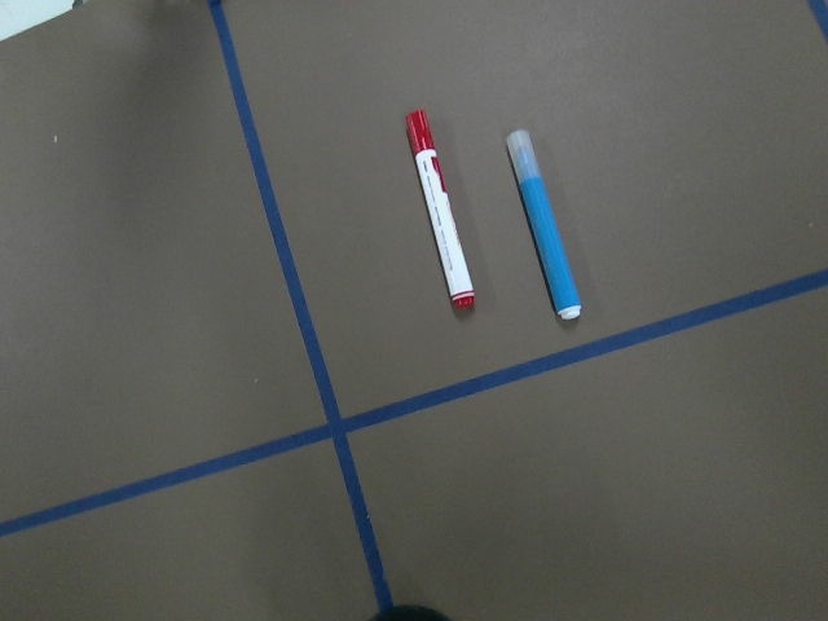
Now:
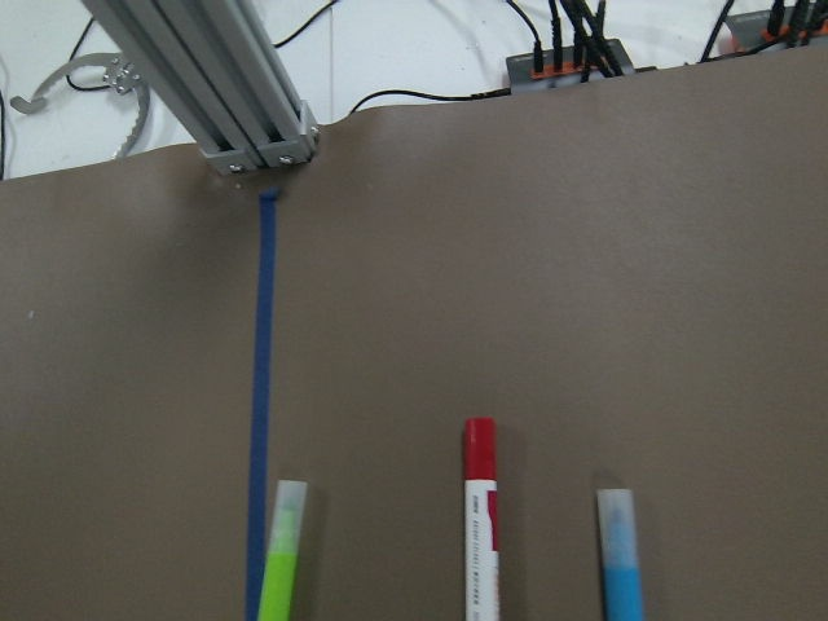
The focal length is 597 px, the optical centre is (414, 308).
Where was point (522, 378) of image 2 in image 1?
[440, 80]
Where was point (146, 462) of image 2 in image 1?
[182, 216]
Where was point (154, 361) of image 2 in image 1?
[164, 146]
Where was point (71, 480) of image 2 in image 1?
[129, 245]
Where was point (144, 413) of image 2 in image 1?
[168, 184]
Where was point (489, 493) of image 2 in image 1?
[432, 158]
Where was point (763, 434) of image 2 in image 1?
[611, 69]
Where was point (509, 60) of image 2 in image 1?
out of view
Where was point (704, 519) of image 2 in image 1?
[580, 135]
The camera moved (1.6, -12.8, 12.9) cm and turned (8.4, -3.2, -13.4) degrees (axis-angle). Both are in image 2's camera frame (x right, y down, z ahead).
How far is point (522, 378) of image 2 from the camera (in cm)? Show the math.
In image 1: (440, 80)
Lens distortion: small
With the camera's turn undone = (440, 80) rotated by (-8.4, 3.2, 13.4) degrees = (512, 189)
Shift in y = 189 - 378 = -189 px
Pixels from centre = 189 - 308 = -119 px
Depth = (focal length · move down - pixels from centre · move ahead) / shift = (597 · (-12.8) - (-119) · 12.9) / (-189) = (-7641.6 - (-1535.1)) / (-189) = -6106.5 / (-189) = 32.3 cm
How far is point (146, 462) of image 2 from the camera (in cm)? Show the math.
In image 1: (182, 216)
Lens distortion: small
With the camera's turn undone = (182, 216) rotated by (-8.4, 3.2, 13.4) degrees = (239, 259)
Shift in y = 259 - 462 = -203 px
Pixels from centre = 259 - 308 = -49 px
Depth = (focal length · move down - pixels from centre · move ahead) / shift = (597 · (-12.8) - (-49) · 12.9) / (-203) = (-7641.6 - (-632.1)) / (-203) = -7009.5 / (-203) = 34.5 cm
